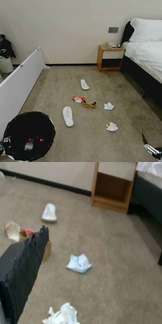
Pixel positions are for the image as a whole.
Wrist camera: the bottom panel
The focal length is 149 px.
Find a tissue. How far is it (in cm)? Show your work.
Position in the image: (62, 316)
Edge pixels: (42, 321), (76, 314)
Apparent span = √((76 − 42)² + (321 − 314)²) = 35 px
Real span ≈ 11.8 cm
Distance from the camera = focal length × real span / apparent span = 149 × 11.8 / 35 = 50.2 cm
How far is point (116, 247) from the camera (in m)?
1.022
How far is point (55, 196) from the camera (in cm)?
154.0
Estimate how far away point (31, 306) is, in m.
0.538
